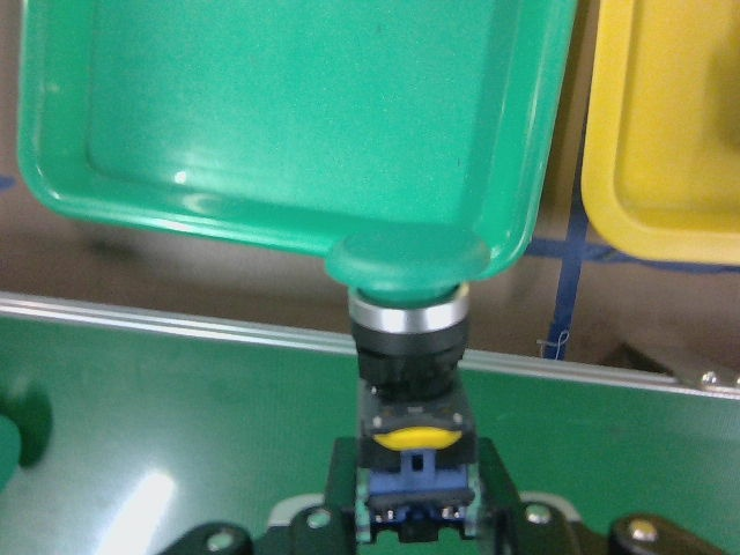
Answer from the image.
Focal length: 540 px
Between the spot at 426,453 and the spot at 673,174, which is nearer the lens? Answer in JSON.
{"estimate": "spot at 426,453"}
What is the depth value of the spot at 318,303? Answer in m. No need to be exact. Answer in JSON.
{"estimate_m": 0.29}
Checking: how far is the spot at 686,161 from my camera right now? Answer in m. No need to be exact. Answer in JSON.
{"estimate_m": 0.27}
